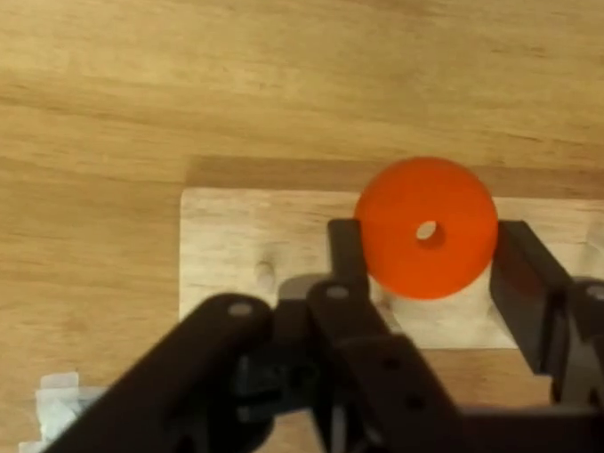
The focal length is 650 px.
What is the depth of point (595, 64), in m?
0.227
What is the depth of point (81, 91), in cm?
20.7
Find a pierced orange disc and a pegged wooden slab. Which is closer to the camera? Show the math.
Pierced orange disc: pixel (426, 208), depth ≈ 16.4 cm
Pegged wooden slab: pixel (248, 228), depth ≈ 20.8 cm
Comparison: 16.4 < 20.8
Answer: pierced orange disc
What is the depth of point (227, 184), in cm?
21.8
